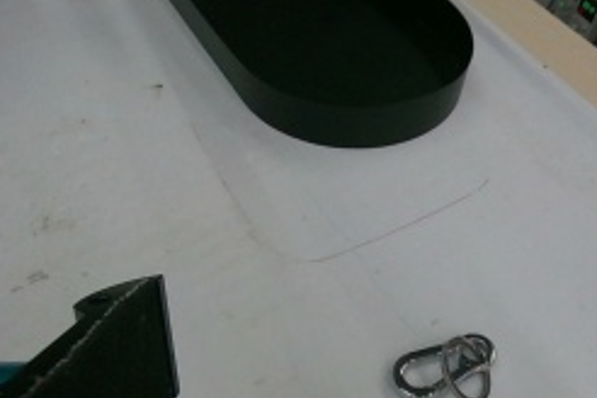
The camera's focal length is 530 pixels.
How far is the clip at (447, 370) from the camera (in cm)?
23.4
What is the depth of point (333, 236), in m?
0.273
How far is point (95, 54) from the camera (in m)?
0.340
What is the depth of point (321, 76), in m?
0.344
